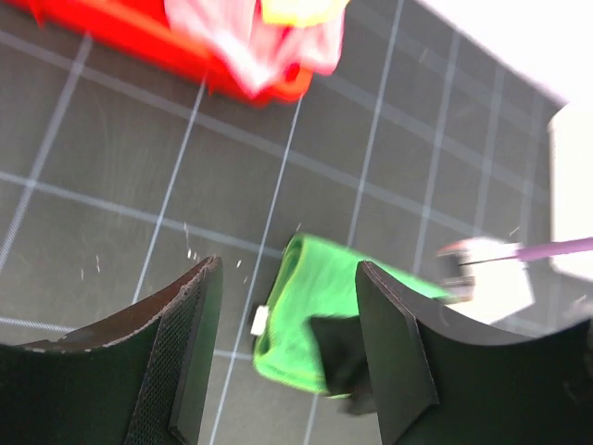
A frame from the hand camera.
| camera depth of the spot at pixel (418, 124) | 494 mm |
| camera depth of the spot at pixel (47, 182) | 300 mm |
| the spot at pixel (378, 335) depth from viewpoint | 113 mm |
